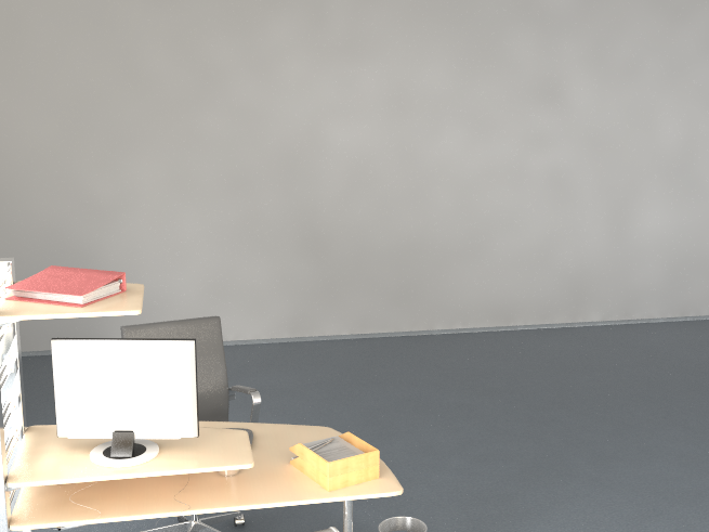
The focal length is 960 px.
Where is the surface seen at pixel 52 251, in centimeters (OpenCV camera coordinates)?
(-237, -11, 765)

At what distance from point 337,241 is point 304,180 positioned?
0.58 meters

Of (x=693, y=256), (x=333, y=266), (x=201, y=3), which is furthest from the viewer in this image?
(x=693, y=256)

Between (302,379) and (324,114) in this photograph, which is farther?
(324,114)

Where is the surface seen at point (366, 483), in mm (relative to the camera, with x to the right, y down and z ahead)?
(46, 828, 3647)

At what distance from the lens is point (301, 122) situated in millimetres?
7801

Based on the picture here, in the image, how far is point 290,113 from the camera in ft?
25.5

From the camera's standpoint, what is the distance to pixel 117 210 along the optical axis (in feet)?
25.2

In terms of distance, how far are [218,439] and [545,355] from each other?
14.9 feet

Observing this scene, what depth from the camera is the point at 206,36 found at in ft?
24.7

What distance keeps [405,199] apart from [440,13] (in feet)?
5.08

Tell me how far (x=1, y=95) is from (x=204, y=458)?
4.82 meters

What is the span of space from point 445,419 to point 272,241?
240 cm

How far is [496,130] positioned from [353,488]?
5066mm

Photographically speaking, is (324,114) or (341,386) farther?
(324,114)

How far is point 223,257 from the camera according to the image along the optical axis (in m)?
7.90

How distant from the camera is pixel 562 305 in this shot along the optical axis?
856 cm

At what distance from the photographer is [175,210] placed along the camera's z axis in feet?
25.5

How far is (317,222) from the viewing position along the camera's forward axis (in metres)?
7.99

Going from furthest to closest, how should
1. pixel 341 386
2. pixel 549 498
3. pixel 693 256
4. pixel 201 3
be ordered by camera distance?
pixel 693 256 → pixel 201 3 → pixel 341 386 → pixel 549 498

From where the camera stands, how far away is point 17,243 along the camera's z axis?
24.9ft

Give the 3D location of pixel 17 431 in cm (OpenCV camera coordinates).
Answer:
(-129, 64, 375)

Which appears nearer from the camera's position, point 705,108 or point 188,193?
point 188,193
